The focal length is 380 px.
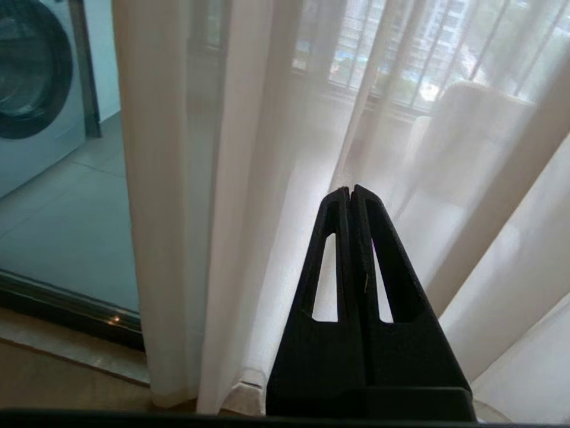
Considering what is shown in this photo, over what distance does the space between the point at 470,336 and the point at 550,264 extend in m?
0.170

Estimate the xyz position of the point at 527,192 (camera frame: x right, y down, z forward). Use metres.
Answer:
(0.313, -0.027, 0.461)

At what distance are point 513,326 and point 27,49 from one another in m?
1.357

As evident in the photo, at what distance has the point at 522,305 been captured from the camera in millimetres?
525

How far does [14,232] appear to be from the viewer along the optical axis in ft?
3.862

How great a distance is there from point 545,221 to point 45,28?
1.333 metres

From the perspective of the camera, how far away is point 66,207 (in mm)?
1277

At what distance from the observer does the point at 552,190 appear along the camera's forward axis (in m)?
0.457

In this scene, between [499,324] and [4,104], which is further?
[4,104]

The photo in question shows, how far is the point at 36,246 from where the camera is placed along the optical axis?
115.2cm

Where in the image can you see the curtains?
[271,179]

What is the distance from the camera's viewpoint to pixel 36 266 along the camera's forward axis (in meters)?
1.105

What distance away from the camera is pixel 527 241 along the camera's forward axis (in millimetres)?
496

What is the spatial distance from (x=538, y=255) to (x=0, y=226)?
137.2 centimetres

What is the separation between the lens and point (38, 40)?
113.3 cm

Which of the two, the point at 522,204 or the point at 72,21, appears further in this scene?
the point at 72,21

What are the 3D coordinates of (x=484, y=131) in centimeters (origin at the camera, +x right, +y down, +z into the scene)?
(26.6, -11.0, 48.2)
